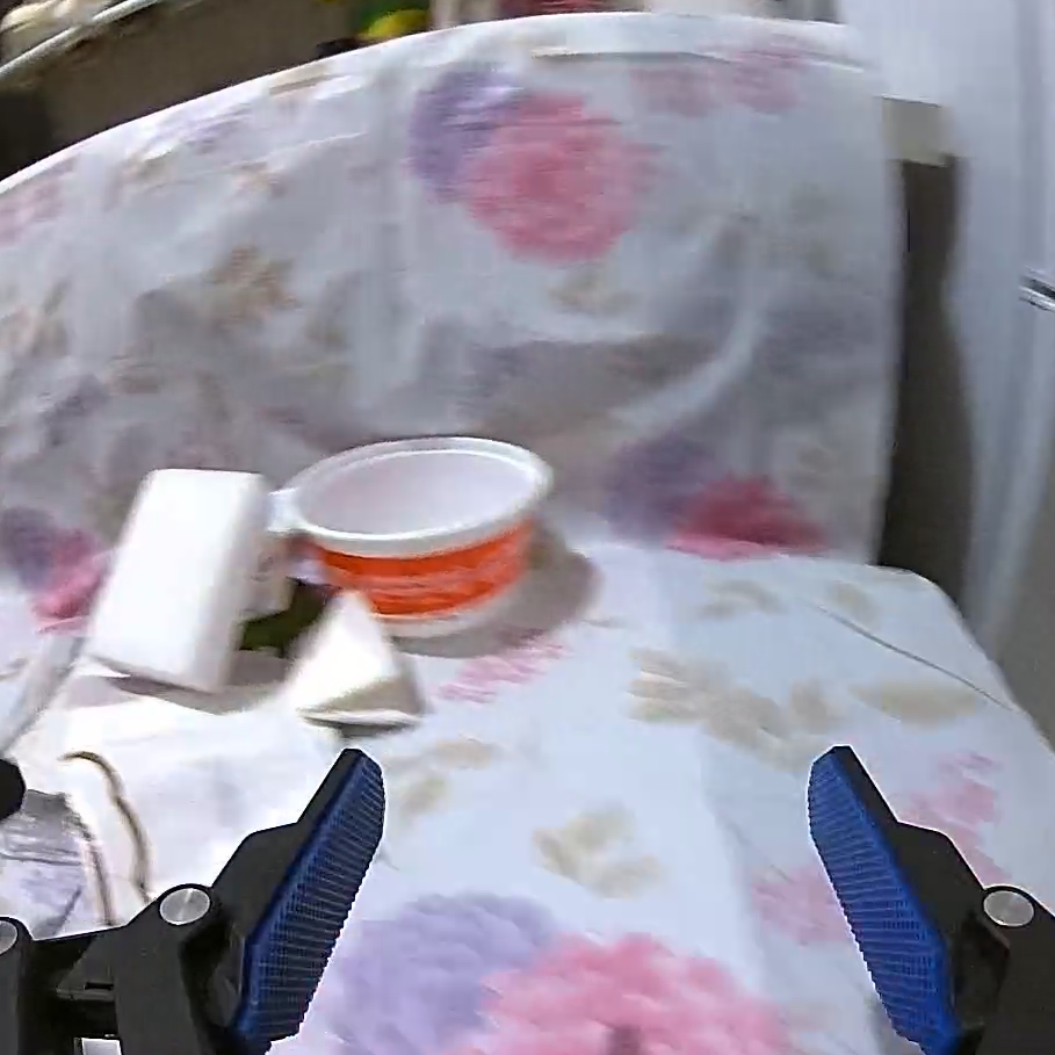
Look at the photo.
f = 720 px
- farthest of the orange cup and the white box: the orange cup
- distance from the white box at [180, 590] to the floral-covered seat at [702, 717]: 0.242 meters
- the orange cup real width: 0.118 meters
- depth at the floral-covered seat: 0.312 meters
